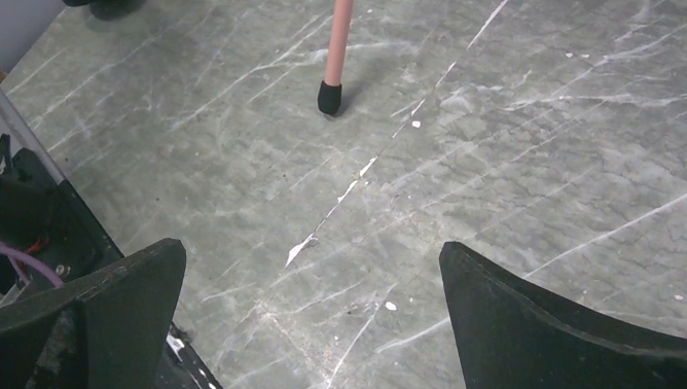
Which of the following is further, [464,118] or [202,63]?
[202,63]

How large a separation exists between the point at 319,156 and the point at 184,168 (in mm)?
139

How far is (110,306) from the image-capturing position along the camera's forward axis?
9.9 cm

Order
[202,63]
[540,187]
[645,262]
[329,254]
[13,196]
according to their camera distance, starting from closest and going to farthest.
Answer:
[645,262] → [540,187] → [329,254] → [13,196] → [202,63]

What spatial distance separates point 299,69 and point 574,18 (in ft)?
0.749

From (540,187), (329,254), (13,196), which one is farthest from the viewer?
(13,196)

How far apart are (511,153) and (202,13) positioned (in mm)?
362

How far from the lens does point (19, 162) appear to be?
49.3 cm

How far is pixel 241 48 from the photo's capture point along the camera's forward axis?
448 mm

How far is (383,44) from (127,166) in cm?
28.2

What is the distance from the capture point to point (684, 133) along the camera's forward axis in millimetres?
294

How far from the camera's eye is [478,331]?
11.3 cm

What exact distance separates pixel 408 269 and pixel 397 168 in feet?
0.260

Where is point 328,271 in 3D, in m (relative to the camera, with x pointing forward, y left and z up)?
(0.342, 0.012, -0.058)

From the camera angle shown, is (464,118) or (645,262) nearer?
(645,262)

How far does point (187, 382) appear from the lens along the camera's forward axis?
0.349 metres

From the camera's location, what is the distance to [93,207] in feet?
1.463

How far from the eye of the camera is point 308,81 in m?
0.406

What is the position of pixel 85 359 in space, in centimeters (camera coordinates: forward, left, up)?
(8.9, 5.3, -3.4)

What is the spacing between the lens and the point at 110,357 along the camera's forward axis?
0.099 meters

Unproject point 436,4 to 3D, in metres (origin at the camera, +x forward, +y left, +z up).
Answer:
(0.388, -0.080, 0.164)

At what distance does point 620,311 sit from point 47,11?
0.748 meters

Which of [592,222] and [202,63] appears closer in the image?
[592,222]
